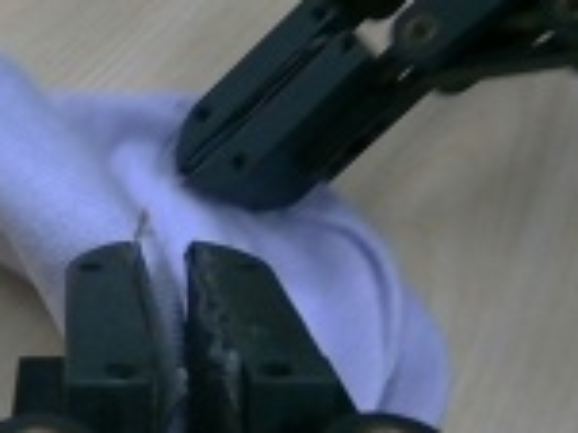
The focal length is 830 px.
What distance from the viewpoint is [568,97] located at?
24.9 cm

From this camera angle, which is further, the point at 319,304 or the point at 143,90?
the point at 143,90

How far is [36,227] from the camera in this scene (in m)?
0.102

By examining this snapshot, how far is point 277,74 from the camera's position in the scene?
0.492 feet

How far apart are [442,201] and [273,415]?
0.471 ft

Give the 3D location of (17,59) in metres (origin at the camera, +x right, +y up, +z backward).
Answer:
(-0.066, 0.039, -0.196)

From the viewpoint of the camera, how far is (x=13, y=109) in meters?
0.108

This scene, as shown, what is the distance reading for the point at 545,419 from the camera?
182 mm

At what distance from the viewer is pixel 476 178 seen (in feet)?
0.717

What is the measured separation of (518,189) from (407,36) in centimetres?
9.0

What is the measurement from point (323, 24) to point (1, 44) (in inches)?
3.55

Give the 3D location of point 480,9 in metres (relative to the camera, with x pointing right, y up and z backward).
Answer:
(0.028, 0.031, -0.137)

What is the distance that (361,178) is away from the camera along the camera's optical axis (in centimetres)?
20.7

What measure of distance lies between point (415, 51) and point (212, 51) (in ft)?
0.294

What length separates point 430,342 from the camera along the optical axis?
172 millimetres

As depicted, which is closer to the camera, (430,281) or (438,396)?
(438,396)

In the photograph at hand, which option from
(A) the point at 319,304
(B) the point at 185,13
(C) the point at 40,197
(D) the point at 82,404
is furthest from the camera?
(B) the point at 185,13

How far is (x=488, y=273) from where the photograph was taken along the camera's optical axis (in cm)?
20.1

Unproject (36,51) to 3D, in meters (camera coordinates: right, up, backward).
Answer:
(-0.062, 0.041, -0.200)

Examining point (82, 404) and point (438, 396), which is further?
point (438, 396)

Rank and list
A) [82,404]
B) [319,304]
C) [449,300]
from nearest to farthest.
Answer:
[82,404], [319,304], [449,300]

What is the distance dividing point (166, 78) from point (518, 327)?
3.90 inches

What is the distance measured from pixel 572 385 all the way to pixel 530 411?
13 mm
